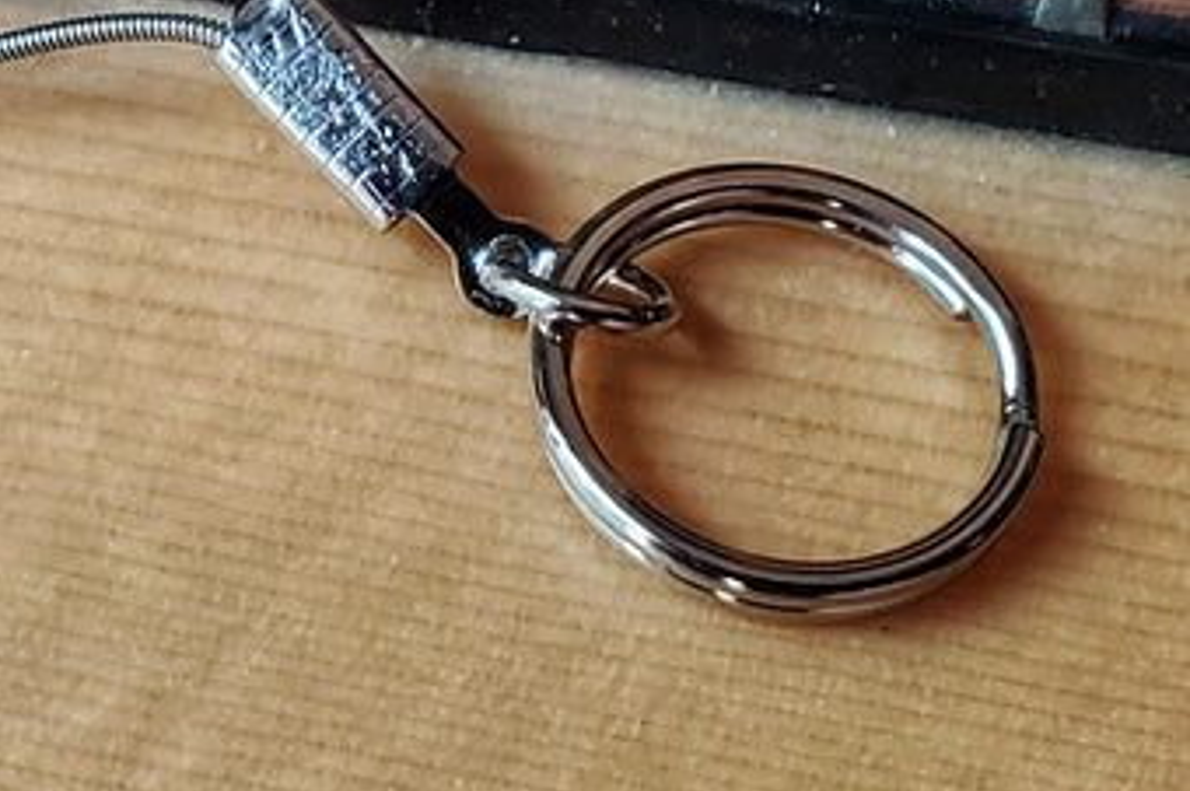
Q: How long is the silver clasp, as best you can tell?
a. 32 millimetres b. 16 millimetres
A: b
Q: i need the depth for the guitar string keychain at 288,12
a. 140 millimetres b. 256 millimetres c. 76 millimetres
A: a
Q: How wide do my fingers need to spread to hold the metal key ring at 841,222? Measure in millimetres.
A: 16 millimetres
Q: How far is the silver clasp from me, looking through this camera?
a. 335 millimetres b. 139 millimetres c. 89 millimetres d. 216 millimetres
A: b
